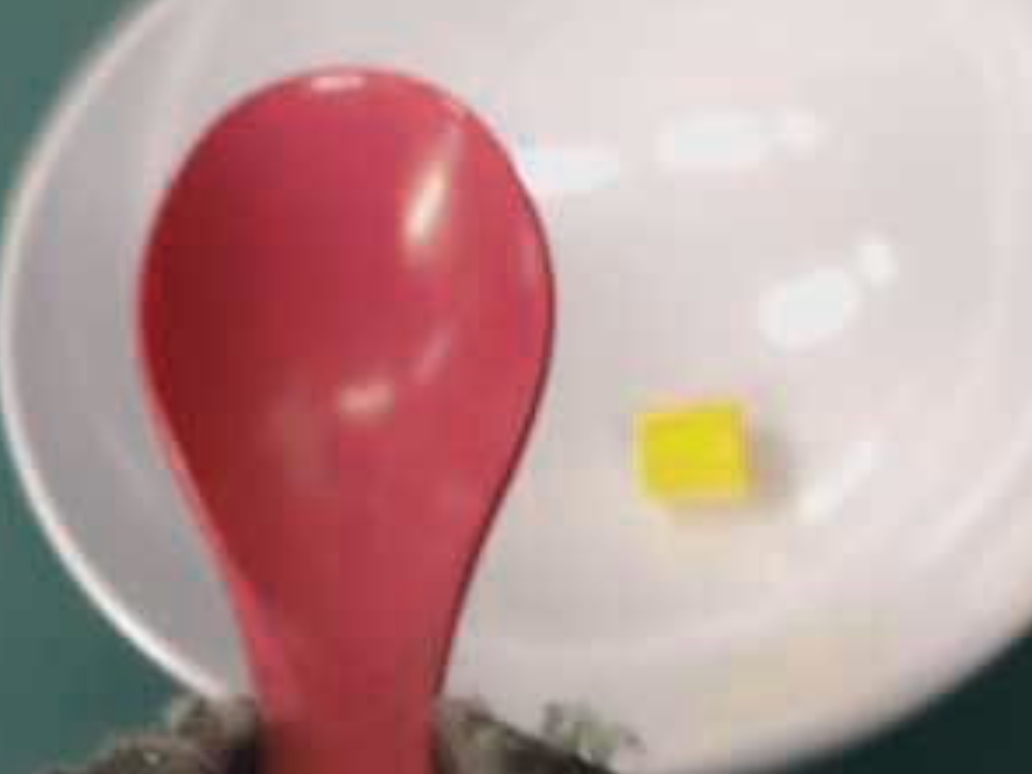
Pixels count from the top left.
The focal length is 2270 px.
* **the block width (real):** 0.017 m
* **the bowl observed depth:** 0.332 m
* **the bowl at (953, 218) / the block at (687, 446) distance:** 0.051 m
